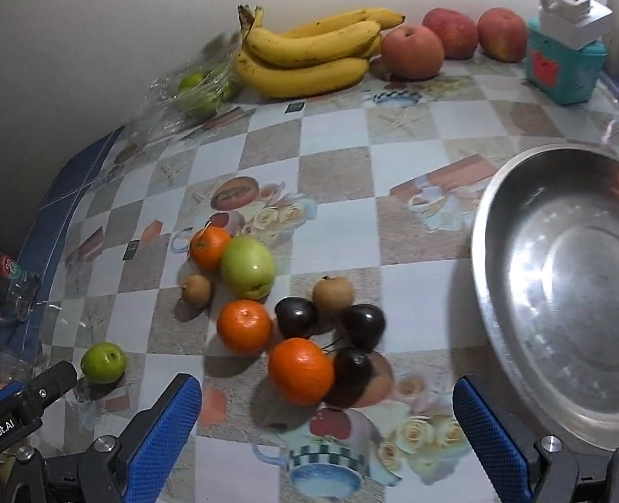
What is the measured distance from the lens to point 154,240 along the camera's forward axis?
12.30 inches

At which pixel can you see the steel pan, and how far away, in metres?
[595, 295], 0.157 metres

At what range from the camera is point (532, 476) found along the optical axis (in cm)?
4.8

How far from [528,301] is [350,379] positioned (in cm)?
13.0

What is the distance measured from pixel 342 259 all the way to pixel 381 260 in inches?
1.14

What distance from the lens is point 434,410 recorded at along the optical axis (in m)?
0.161

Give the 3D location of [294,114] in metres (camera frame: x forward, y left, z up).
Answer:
(0.339, 0.018, 0.157)

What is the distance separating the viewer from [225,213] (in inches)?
11.63

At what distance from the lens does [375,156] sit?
273mm

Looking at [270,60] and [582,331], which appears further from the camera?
[270,60]

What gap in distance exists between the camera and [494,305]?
0.154m

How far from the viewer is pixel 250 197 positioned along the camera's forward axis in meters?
0.294

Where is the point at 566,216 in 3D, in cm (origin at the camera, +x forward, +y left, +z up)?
(19.1, -20.3, 3.5)

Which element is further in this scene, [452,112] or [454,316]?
[452,112]

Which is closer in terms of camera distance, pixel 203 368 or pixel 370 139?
pixel 203 368

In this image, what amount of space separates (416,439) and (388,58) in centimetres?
36.8

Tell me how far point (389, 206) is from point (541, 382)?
170mm

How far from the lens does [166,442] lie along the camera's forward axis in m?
0.074
